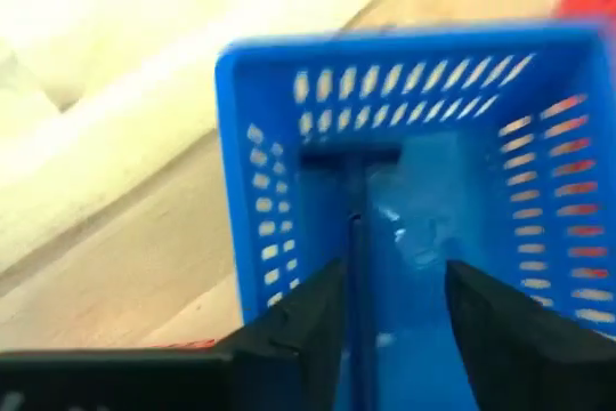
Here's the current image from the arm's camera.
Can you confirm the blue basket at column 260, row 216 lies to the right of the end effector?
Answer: no
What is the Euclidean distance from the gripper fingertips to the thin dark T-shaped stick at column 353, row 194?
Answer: Looks like 5.1 centimetres.
